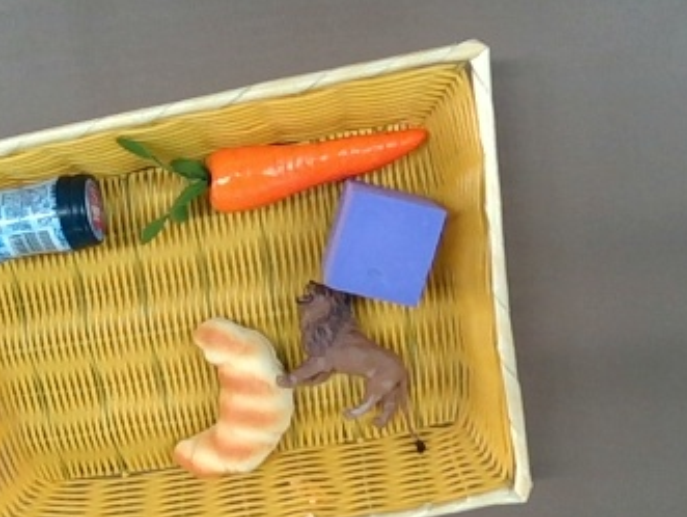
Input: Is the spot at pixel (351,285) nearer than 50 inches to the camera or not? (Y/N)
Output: Y
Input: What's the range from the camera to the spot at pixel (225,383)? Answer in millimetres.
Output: 540 millimetres
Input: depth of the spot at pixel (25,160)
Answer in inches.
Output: 19.2 inches
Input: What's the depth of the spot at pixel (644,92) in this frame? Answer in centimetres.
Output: 54.1 centimetres
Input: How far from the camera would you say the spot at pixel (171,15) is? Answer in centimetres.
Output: 52.4 centimetres
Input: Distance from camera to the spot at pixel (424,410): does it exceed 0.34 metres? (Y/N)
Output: Y
